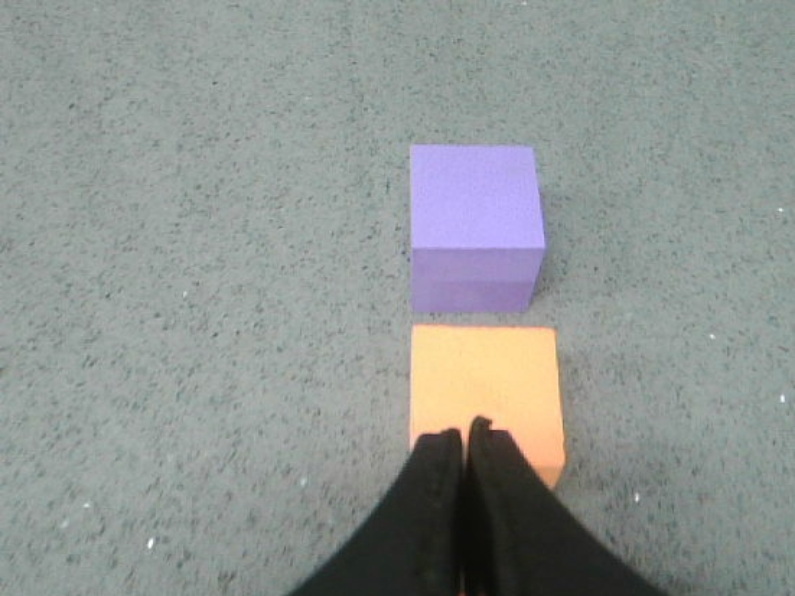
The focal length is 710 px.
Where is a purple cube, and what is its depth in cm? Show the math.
Pixel: (476, 208)
Edges: (478, 146), (478, 310)
Apparent size = 310 − 146 = 164 px
True size ≈ 8.0 cm
Distance = focal length × true size / apparent size = 710 × 8.0 / 164 = 34.6 cm
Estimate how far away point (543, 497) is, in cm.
8.9
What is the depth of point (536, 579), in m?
0.070
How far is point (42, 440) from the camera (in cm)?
31.9
